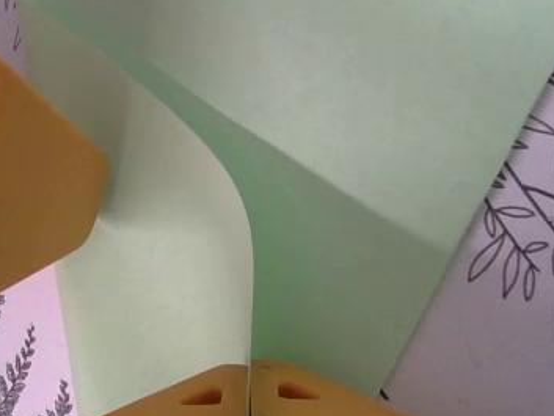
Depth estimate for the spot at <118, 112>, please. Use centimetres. 10.8
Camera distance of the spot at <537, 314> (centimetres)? 8.0
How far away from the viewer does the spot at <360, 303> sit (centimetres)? 9.0
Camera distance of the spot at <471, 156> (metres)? 0.083
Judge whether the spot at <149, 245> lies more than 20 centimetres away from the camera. no
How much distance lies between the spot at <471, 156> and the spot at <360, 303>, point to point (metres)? 0.026
